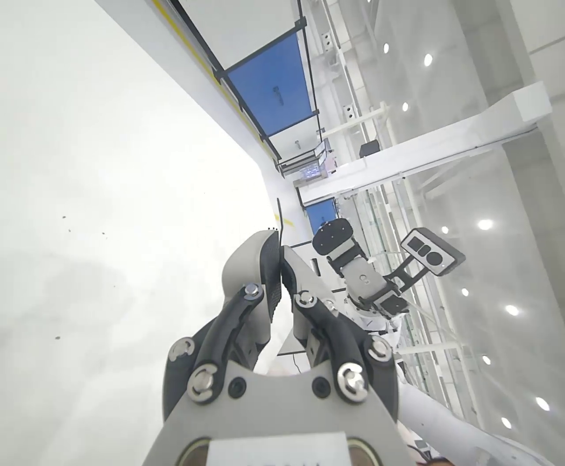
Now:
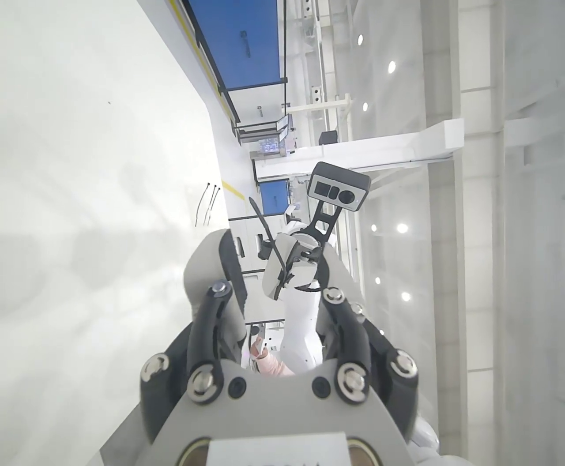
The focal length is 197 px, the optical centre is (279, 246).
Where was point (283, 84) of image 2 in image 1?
[316, 116]
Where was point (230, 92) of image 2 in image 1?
[270, 137]
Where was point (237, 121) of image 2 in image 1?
[279, 158]
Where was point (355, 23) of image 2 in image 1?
[377, 36]
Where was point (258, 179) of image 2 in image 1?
[304, 204]
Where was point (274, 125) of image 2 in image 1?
[312, 152]
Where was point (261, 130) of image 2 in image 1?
[301, 160]
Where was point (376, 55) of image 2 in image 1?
[406, 56]
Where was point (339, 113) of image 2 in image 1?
[376, 122]
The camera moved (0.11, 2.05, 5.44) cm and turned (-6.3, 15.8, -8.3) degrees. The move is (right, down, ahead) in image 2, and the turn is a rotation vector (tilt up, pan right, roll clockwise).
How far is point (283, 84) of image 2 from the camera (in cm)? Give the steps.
Match in image 1: (316, 116)
Lens distortion: small
Corrected for the turn = (316, 116) rotated by (6.3, -15.8, 8.3) degrees = (283, 90)
Shift in y = 90 − 84 = 6 px, too small to triangulate
Depth by eye ≈ 275.3 cm
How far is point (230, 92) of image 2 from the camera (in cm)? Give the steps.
Match in image 1: (270, 137)
Lens distortion: small
Corrected for the turn = (270, 137) rotated by (6.3, -15.8, 8.3) degrees = (231, 97)
Shift in y = 97 − 92 = 5 px, too small to triangulate
Depth by eye ≈ 282.8 cm
